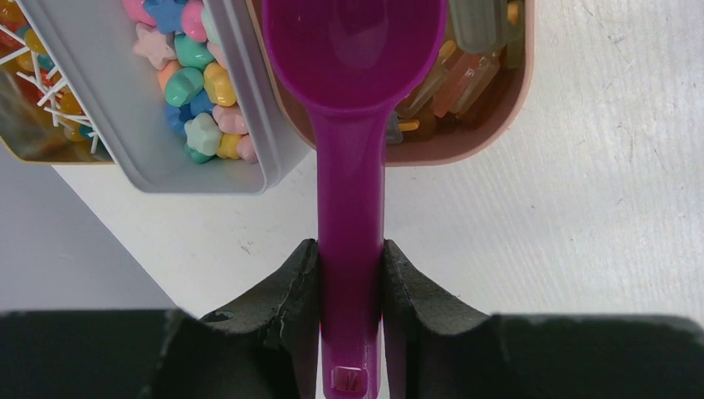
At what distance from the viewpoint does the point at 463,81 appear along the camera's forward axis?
143mm

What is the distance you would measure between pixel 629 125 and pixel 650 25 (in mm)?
39

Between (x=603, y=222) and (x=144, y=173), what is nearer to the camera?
(x=603, y=222)

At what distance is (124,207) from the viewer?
1.075 ft

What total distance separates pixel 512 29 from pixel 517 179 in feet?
0.27

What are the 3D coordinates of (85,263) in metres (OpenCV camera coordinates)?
(-0.288, 0.063, 0.379)

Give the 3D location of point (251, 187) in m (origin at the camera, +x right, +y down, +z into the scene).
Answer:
(-0.050, -0.008, 0.173)

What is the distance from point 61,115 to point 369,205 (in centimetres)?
25.1

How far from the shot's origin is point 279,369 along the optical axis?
62 mm

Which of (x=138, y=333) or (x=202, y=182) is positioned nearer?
(x=138, y=333)

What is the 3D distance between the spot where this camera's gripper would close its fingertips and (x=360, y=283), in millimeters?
29

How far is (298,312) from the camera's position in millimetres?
79

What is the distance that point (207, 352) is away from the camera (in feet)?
0.13

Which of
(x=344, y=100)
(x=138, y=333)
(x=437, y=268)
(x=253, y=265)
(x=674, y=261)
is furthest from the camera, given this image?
(x=253, y=265)

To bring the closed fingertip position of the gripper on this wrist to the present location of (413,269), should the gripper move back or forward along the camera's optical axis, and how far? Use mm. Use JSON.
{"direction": "back", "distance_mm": 42}

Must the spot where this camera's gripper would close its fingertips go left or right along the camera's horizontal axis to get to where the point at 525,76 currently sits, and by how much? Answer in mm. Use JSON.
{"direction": "right", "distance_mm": 57}

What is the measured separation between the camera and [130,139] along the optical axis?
0.20 m

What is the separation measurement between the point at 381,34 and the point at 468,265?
15.7 centimetres

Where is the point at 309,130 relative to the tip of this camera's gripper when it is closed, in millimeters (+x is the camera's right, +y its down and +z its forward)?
(-20, -52, 15)

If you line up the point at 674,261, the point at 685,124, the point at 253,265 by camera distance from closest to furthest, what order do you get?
the point at 685,124, the point at 674,261, the point at 253,265

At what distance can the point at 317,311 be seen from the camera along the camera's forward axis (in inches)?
4.44

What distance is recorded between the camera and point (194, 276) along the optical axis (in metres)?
0.35

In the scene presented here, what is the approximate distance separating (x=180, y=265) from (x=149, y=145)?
17.8cm

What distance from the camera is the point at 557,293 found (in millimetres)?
214

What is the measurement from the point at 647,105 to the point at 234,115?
0.647 feet

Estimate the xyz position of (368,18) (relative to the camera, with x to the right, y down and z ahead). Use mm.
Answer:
(4, -61, 117)

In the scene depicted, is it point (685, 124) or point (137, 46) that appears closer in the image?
point (685, 124)
